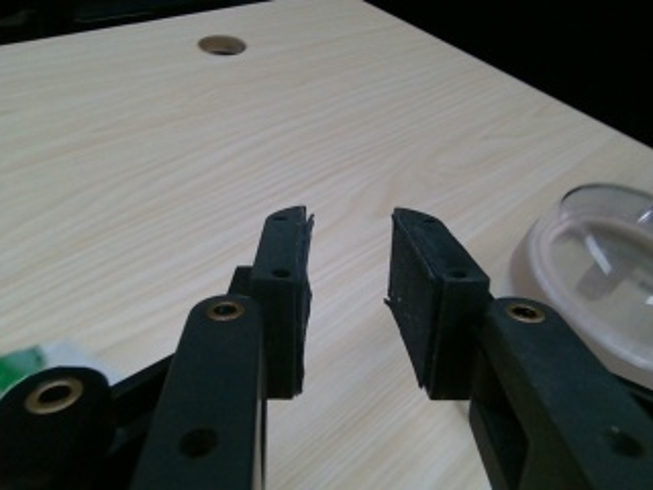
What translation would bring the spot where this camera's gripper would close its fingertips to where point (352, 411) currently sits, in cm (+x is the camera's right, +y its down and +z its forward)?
(0.4, 7.8, 10.1)

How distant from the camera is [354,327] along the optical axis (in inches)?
9.66

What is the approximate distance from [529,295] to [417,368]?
101 mm

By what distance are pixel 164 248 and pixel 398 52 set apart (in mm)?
372

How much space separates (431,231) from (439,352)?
0.090 feet

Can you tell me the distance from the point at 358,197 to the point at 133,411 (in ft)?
0.87

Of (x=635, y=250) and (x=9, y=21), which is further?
(x=9, y=21)

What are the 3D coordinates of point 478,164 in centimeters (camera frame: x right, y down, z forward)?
(12.7, -6.7, 37.2)

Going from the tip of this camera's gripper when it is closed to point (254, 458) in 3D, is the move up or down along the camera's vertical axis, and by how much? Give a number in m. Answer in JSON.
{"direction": "down", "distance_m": 0.022}

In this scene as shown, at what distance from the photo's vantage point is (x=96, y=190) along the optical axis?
0.29m

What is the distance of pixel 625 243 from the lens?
19.1 cm

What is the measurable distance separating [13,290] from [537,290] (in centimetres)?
25.3

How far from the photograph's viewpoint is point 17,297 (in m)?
0.23

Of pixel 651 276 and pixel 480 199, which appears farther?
pixel 480 199

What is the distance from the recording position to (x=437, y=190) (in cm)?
34.0

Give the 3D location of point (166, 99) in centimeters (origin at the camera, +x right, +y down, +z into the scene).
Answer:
(-13.6, -12.4, 37.4)

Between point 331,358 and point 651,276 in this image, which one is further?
point 331,358

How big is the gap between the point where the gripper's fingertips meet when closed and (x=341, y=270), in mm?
160

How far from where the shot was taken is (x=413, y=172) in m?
0.35

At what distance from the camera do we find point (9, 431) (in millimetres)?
52

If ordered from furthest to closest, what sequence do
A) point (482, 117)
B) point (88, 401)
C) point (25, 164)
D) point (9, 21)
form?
point (9, 21) > point (482, 117) > point (25, 164) > point (88, 401)

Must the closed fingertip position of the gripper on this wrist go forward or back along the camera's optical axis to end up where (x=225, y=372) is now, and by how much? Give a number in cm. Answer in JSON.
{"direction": "back", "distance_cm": 5.1}

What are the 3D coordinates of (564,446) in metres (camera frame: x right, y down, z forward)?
(0.027, 0.023, 0.051)

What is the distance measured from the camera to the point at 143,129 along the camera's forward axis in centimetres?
34.0

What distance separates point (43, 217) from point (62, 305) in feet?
0.23

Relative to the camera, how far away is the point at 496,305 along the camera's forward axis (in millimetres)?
78

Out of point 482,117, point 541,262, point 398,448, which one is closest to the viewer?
point 541,262
